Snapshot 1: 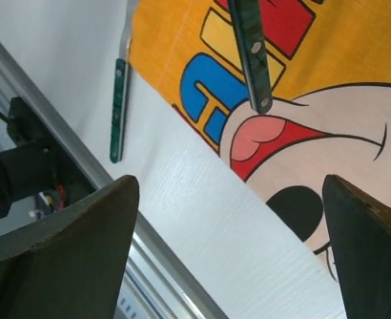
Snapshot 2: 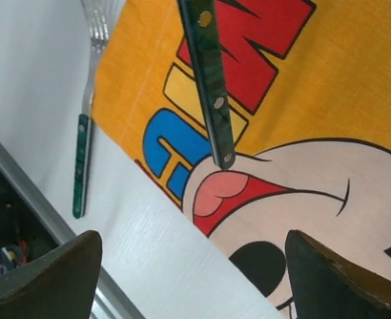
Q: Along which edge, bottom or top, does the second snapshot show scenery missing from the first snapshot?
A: Top
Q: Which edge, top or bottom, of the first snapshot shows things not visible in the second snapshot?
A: Bottom
